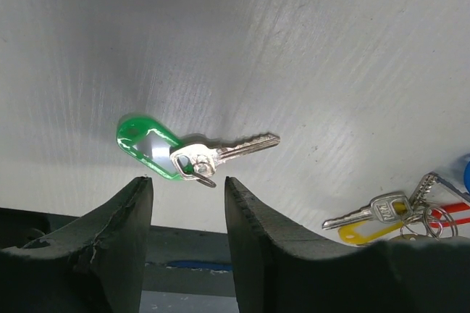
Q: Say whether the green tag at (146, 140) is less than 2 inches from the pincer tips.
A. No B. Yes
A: B.
